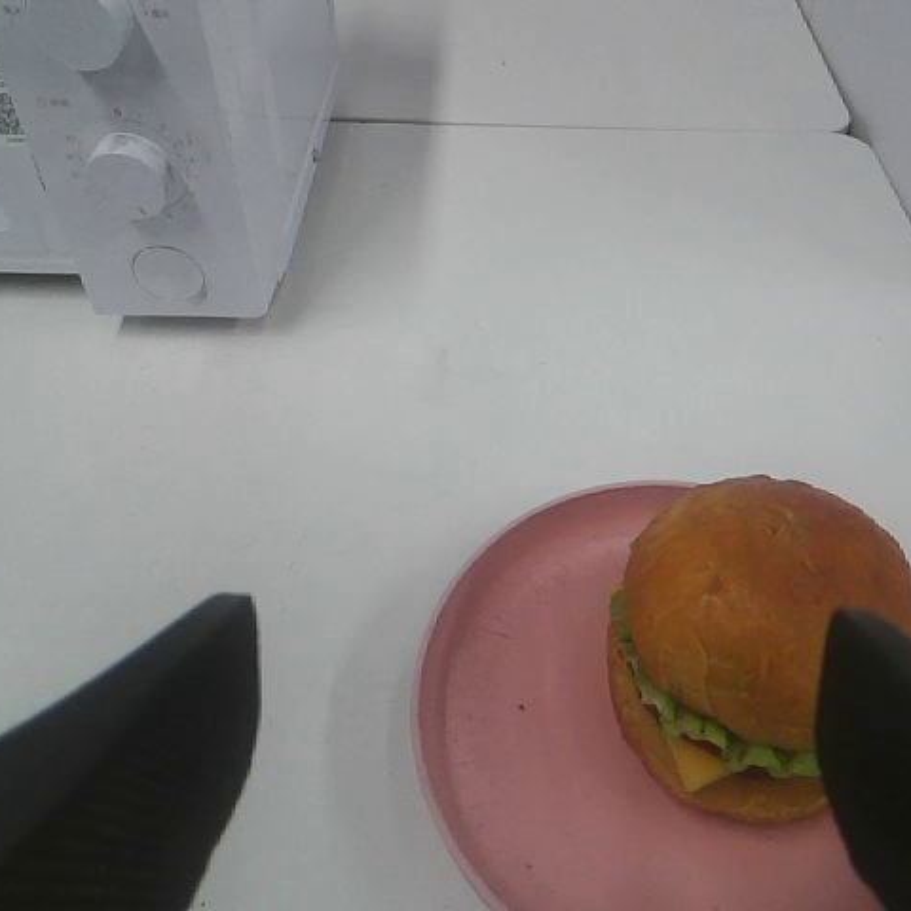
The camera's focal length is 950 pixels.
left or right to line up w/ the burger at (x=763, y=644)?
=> right
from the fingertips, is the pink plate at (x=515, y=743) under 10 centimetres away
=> No
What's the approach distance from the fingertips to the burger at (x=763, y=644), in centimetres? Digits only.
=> 15.2
